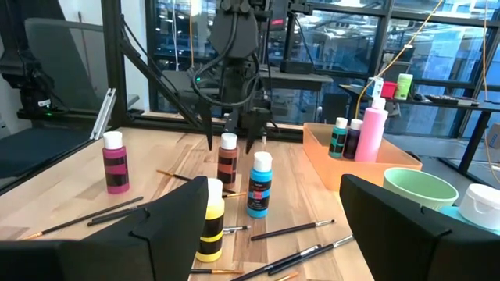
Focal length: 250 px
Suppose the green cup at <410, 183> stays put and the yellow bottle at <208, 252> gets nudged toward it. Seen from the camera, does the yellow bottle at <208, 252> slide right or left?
right
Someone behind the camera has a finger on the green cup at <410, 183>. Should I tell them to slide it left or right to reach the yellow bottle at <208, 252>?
left
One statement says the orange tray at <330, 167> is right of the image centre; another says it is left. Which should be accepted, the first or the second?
the first
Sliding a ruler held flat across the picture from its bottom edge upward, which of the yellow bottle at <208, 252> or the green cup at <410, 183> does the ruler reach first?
the yellow bottle
